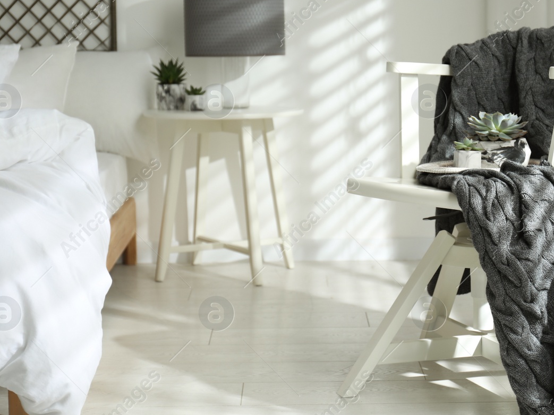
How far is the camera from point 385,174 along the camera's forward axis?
3.28 meters

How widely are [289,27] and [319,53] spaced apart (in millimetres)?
167

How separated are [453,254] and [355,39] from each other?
1581 millimetres

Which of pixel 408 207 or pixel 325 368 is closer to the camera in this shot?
pixel 325 368

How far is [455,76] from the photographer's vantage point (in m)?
2.09

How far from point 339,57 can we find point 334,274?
3.04ft

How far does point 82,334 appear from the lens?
1.71m

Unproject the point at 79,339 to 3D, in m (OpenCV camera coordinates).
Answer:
(-0.44, 0.30, 1.69)

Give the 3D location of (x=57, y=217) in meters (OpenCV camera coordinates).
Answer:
(-0.54, 0.02, 1.89)

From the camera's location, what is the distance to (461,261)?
5.98 ft

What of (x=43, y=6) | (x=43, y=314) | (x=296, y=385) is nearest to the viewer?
(x=43, y=314)

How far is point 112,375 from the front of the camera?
209 cm

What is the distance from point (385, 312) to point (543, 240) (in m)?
1.03

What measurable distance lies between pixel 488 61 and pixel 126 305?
1516 mm

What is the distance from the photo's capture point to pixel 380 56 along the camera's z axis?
317cm

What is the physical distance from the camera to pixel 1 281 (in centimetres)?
155

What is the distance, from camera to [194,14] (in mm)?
2837

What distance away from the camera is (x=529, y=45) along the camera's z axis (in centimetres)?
207

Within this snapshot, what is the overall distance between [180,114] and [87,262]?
3.51 ft

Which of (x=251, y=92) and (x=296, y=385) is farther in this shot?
(x=251, y=92)

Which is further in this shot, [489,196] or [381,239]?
[381,239]

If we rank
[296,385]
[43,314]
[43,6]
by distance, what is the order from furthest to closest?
1. [43,6]
2. [296,385]
3. [43,314]

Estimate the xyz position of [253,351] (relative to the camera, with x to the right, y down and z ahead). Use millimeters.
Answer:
(-71, 431, 2245)
